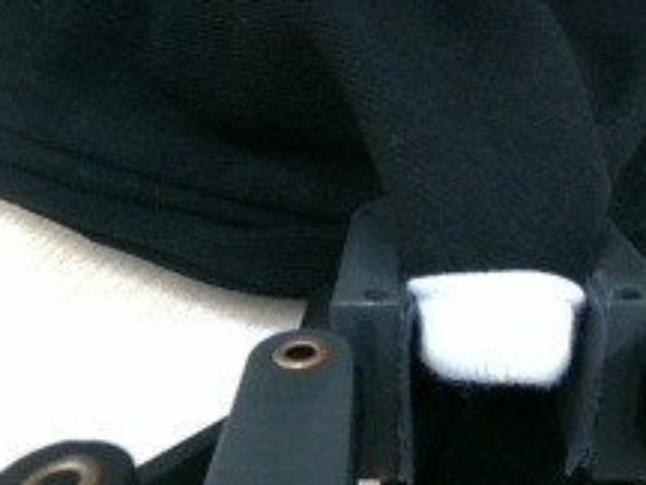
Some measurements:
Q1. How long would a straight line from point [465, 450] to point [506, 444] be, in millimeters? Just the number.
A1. 6

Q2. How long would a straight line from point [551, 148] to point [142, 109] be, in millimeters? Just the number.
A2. 95

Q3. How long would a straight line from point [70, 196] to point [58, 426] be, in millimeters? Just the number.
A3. 46

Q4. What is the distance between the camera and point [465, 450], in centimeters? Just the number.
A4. 9.0

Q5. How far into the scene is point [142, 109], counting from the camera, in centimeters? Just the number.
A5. 14.6

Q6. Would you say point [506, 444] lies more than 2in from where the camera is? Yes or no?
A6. yes

